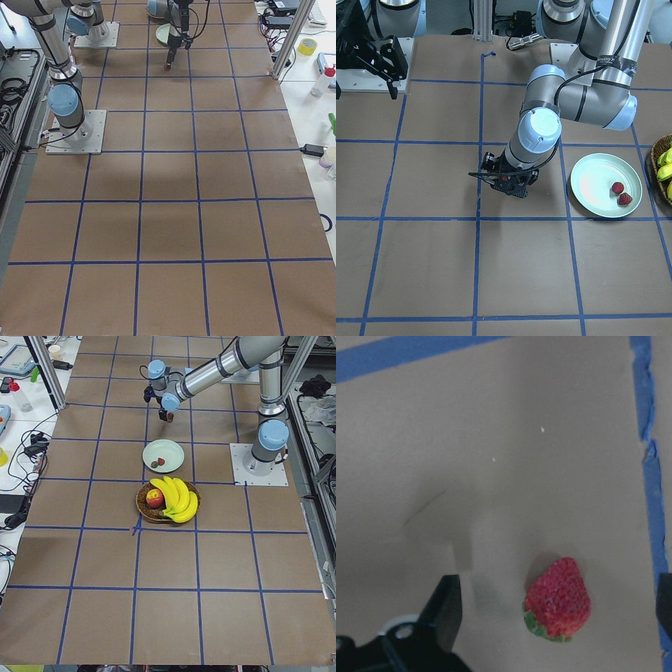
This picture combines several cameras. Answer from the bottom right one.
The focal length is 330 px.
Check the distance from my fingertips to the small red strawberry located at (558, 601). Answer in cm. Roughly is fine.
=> 1 centimetre from the fingertips.
